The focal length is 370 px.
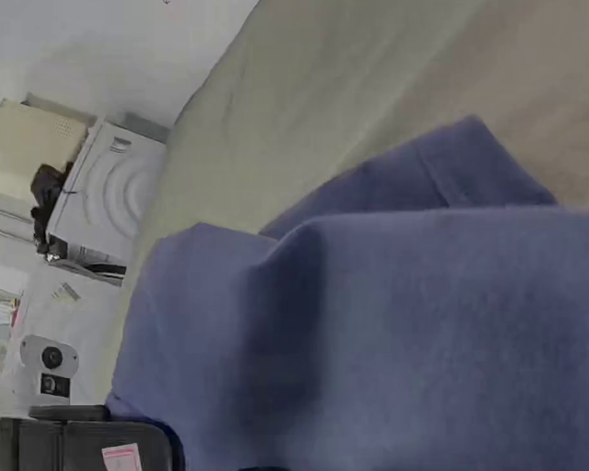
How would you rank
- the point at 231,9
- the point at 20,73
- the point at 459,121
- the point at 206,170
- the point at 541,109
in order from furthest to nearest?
the point at 20,73
the point at 231,9
the point at 206,170
the point at 459,121
the point at 541,109

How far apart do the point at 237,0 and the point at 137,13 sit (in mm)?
351

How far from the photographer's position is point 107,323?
3.623 feet

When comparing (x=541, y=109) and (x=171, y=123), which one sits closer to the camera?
(x=541, y=109)

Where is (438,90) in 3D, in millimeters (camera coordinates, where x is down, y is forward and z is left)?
(-53, 121, -51)

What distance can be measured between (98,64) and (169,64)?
31.0cm

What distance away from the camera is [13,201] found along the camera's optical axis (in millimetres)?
1735

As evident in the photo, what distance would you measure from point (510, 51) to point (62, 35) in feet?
5.119

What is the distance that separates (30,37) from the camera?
1.086 m

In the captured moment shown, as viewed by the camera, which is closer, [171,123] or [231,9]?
[231,9]

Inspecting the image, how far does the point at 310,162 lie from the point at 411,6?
0.098 meters

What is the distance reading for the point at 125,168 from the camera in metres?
1.352

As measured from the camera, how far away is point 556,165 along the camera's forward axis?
74 millimetres

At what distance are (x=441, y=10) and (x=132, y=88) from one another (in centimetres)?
153.1

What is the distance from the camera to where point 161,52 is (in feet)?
3.972

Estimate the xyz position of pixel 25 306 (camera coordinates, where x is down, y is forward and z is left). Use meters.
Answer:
(0.193, 0.970, 0.876)

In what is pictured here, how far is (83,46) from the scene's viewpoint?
1.168 meters

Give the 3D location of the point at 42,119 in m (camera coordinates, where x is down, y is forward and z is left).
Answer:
(-0.568, 1.340, 1.077)

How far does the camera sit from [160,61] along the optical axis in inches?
49.18

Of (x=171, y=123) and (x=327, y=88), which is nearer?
(x=327, y=88)

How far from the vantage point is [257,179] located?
0.254 meters

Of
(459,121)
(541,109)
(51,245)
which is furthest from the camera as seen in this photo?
(51,245)

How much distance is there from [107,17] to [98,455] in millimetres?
1404
